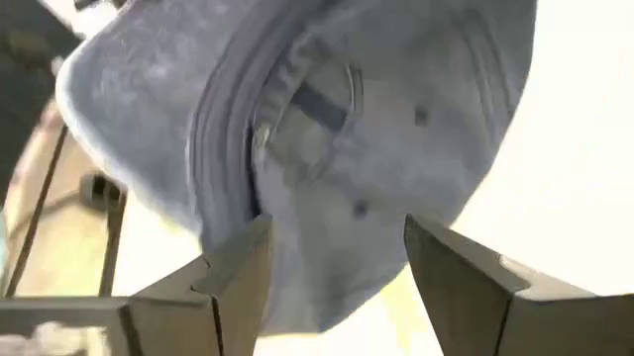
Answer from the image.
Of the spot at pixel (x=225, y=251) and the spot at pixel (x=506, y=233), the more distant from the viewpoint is the spot at pixel (x=506, y=233).
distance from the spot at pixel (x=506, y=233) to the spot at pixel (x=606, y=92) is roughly 16.9cm
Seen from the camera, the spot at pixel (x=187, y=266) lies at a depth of 6.9cm.
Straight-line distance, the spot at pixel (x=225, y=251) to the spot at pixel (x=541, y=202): 28.5cm.
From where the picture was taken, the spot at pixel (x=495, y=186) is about 28.7cm away.
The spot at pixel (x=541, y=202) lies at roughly 26.8cm from the camera.
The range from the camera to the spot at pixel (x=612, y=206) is 24.9cm.
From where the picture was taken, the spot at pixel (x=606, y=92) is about 29.4cm away.
